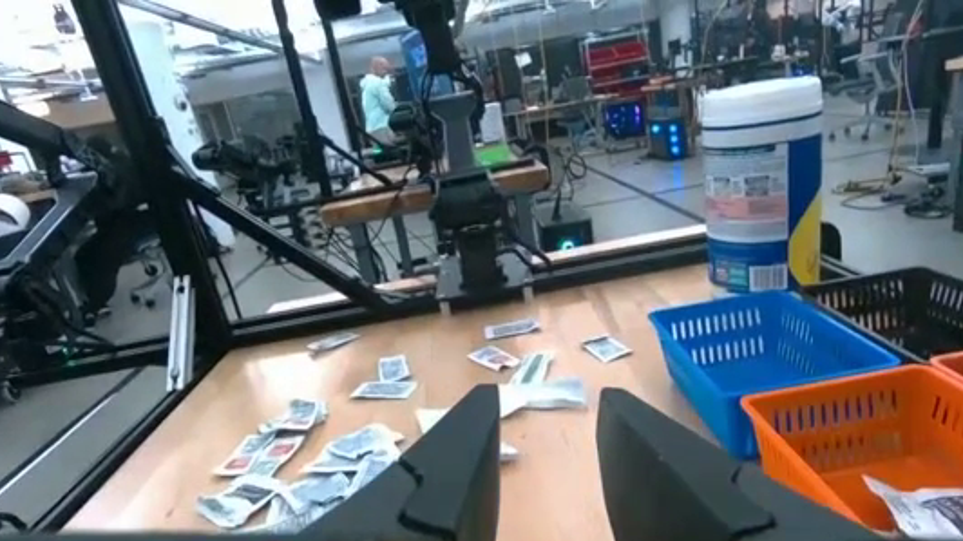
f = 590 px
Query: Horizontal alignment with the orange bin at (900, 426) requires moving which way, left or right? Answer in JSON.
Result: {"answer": "right"}
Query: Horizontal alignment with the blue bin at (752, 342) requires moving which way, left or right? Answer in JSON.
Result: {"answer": "right"}
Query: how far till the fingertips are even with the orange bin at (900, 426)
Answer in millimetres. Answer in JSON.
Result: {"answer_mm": 216}
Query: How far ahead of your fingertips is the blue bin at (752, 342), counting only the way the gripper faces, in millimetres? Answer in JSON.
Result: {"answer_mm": 366}
